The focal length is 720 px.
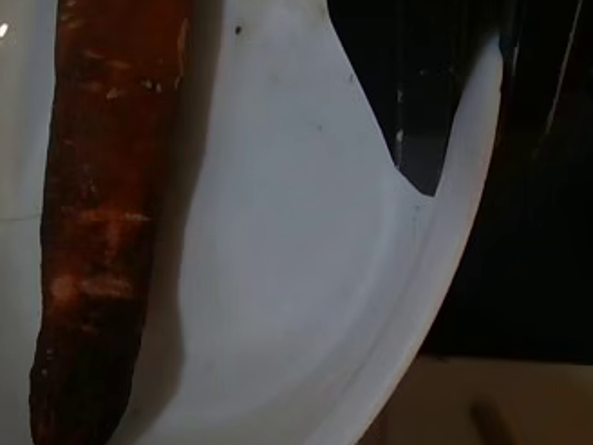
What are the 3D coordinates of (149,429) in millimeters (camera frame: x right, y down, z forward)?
(-27, 39, 137)

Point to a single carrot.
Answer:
[102,161]

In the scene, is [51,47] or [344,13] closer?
[344,13]

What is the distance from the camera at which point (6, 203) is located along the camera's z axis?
0.18 metres

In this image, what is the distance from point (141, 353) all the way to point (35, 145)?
0.195ft

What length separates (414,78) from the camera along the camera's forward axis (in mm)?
75

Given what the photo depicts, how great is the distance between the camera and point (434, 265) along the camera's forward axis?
79 mm

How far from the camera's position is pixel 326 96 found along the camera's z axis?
12.7cm

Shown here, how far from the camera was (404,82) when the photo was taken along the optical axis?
2.98 inches

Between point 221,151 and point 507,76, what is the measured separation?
0.08 m

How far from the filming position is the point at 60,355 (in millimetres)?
139

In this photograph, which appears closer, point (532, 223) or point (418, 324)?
point (418, 324)

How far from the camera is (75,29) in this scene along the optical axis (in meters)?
0.18

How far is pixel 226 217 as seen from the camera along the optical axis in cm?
14.1

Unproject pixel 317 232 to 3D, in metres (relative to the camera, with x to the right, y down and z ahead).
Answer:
(0.004, 0.002, 0.125)

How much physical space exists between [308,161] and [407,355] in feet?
0.18

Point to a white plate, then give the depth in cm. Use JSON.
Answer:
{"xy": [286, 359], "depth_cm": 12.3}

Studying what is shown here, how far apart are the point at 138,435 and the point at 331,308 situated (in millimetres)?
48

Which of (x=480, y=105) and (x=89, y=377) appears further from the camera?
(x=89, y=377)
